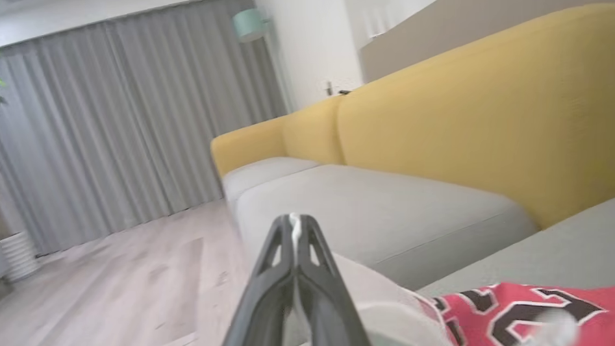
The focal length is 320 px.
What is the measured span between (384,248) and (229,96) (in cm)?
322.8

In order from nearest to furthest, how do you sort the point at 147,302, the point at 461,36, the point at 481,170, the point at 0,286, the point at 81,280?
the point at 481,170 → the point at 461,36 → the point at 147,302 → the point at 81,280 → the point at 0,286

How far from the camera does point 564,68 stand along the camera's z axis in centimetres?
58.2

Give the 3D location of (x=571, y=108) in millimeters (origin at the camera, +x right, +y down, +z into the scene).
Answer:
(470, -115, 582)

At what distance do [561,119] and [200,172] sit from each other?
3275 millimetres

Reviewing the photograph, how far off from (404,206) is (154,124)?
125.91 inches

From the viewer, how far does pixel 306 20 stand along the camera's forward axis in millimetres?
2356

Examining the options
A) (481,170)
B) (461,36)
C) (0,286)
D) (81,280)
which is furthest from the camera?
(0,286)

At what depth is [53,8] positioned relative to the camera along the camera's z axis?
2.921 m

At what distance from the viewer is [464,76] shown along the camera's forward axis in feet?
2.596

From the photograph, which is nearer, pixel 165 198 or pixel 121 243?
pixel 121 243

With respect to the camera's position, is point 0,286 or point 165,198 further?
point 165,198

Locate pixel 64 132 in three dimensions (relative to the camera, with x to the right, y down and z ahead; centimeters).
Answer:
(-241.0, -40.6, 302.9)

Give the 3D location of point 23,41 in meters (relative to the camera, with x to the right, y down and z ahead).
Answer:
(-2.689, -1.253, 2.876)

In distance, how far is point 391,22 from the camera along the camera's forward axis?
1.855 m

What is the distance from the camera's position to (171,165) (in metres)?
3.343

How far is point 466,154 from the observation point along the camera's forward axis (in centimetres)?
82.5

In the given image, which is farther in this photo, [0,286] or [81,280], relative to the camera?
[0,286]

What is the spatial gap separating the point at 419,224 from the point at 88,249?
316.6cm

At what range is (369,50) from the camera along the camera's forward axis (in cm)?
174.3

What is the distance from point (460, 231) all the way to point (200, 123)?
3227 mm

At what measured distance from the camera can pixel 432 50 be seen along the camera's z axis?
131.2cm

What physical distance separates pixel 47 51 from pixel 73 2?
53.3 centimetres
